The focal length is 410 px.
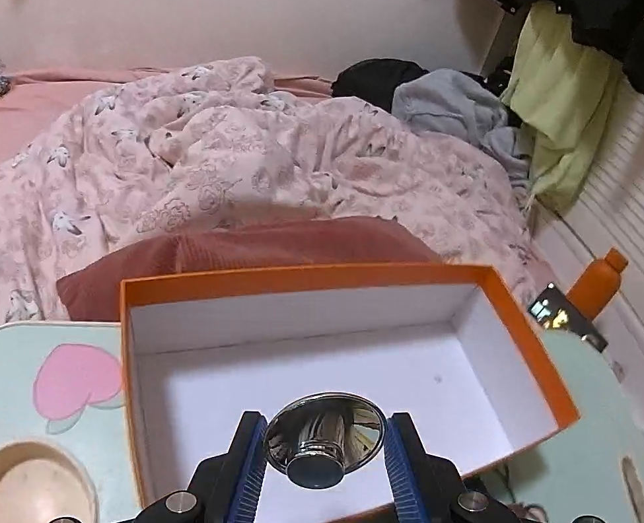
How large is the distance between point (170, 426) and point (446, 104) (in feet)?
3.489

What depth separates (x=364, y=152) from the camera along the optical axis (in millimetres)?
848

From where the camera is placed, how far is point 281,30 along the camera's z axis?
109.1cm

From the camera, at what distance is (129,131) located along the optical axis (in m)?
0.689

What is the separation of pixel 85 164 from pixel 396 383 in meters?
0.661

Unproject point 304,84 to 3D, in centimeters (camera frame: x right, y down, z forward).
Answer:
(-5.2, -54.9, 116.7)

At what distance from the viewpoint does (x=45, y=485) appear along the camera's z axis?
154 millimetres

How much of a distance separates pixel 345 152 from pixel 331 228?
507 mm

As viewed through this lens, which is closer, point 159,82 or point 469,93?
point 159,82

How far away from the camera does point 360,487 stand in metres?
0.202

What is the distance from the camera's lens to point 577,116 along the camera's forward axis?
75.1 cm

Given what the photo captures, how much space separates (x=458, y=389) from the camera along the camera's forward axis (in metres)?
0.269

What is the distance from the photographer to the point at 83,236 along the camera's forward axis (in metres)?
0.485

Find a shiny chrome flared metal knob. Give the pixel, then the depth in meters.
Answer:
(323, 442), 0.110 meters

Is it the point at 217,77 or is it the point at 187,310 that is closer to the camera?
the point at 187,310

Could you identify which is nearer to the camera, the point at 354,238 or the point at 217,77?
the point at 354,238

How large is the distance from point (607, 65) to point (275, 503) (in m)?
1.019

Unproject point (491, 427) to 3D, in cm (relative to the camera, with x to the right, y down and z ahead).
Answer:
(12.2, 11.5, 25.3)
